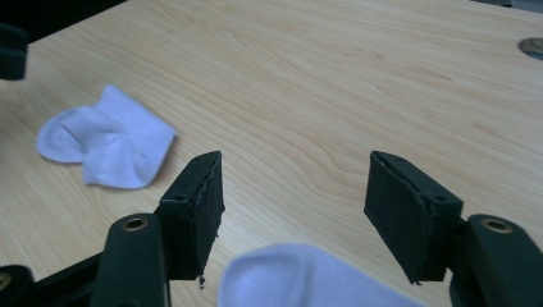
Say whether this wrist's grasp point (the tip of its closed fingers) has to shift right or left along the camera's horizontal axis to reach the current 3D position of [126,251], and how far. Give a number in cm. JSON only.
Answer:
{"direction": "left", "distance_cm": 3.9}

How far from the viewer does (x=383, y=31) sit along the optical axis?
33.8cm

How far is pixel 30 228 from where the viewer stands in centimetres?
20.3

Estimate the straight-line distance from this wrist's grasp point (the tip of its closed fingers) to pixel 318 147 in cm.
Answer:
12.3

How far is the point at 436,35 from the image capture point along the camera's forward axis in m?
0.326

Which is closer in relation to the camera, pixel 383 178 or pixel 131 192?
pixel 383 178

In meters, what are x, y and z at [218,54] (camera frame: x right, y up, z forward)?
(-0.063, 0.118, 0.332)

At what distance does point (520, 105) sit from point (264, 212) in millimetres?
246

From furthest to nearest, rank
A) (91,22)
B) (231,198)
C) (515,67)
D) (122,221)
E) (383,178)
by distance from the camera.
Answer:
1. (91,22)
2. (515,67)
3. (231,198)
4. (383,178)
5. (122,221)

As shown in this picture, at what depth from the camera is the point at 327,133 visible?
0.788ft

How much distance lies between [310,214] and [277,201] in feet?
0.084

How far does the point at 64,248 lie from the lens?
0.624ft

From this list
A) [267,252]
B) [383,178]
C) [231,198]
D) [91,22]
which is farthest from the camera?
[91,22]

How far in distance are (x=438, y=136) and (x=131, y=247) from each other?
242 millimetres

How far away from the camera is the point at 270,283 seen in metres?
0.162

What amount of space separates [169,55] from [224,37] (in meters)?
0.073

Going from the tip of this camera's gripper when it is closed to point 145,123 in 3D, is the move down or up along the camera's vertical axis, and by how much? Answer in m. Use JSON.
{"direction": "up", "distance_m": 0.033}

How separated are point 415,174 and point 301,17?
13.85 inches

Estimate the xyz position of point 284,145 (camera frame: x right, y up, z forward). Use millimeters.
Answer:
(12, 7, 235)

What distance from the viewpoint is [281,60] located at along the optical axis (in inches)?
12.40

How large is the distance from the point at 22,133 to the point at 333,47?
1.101 ft

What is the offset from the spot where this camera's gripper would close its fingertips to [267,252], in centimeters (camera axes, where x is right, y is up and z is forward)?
(-1.1, -5.5, 5.9)

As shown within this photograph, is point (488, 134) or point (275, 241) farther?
point (488, 134)

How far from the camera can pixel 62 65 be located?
0.342m

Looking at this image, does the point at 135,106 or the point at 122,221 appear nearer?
the point at 122,221

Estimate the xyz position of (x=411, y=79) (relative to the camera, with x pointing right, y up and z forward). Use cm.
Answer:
(14.1, 7.3, 27.7)

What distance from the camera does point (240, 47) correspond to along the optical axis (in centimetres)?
33.8
